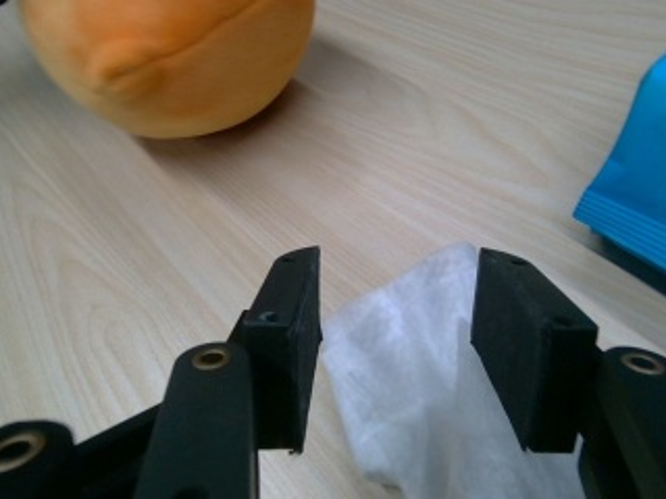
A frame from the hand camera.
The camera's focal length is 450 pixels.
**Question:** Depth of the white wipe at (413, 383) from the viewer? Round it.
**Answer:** From the viewpoint of this photo, the white wipe at (413, 383) is 0.14 m away.

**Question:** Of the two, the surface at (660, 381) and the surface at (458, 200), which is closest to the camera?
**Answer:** Between the surface at (660, 381) and the surface at (458, 200), the lens is nearest to the surface at (660, 381).

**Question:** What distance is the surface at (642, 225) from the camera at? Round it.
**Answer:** The distance between the lens and the surface at (642, 225) is 0.14 m.

